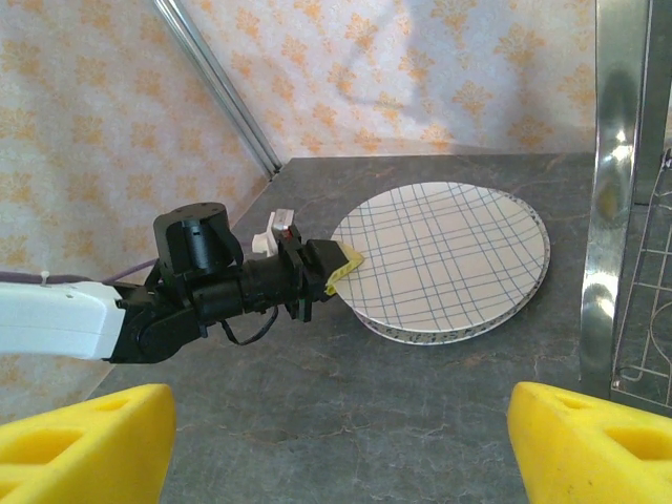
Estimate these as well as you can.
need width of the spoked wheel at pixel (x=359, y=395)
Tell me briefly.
I can't tell, because I don't see any spoked wheel.
